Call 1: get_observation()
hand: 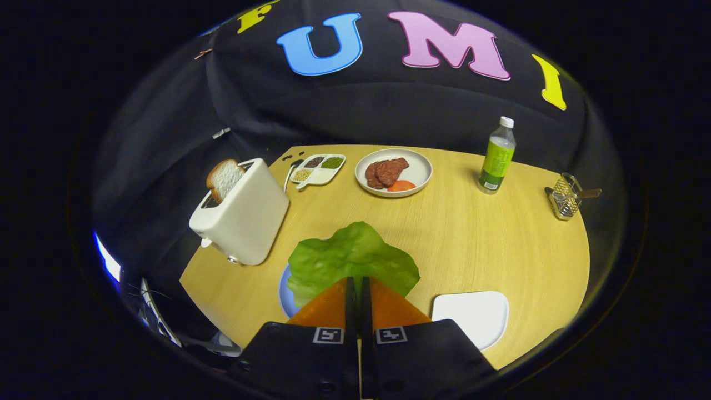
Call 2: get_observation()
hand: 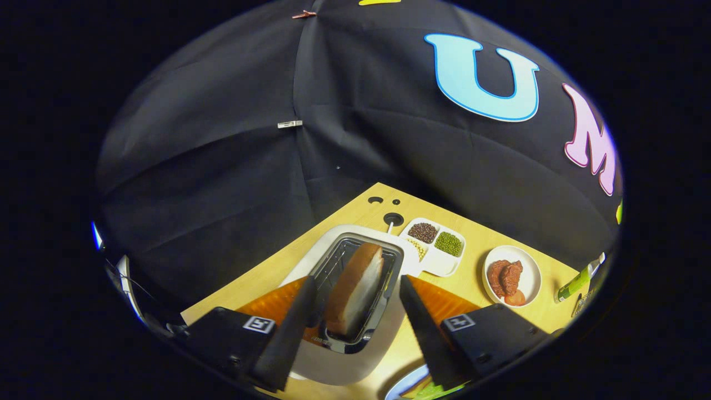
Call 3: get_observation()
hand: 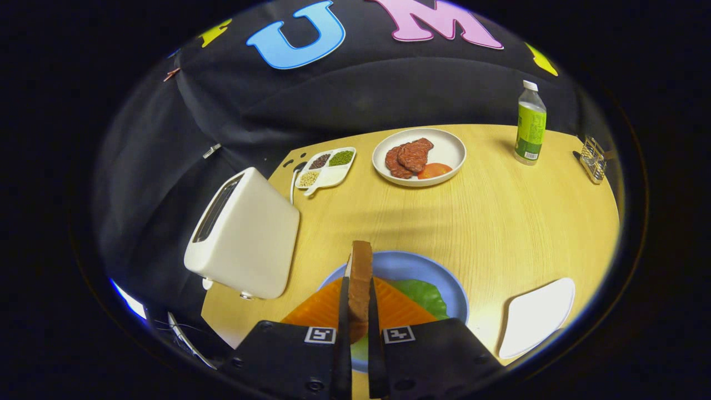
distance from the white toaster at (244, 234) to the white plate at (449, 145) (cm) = 45.6
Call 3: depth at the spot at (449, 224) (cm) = 25.7
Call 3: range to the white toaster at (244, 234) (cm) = 22.1
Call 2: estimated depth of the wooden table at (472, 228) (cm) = 45.7
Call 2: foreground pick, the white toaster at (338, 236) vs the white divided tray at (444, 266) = white toaster
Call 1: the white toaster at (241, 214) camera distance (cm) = 29.2
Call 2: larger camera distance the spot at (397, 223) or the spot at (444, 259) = spot at (397, 223)
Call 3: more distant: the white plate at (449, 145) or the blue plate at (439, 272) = white plate
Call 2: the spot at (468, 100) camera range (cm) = 33.5
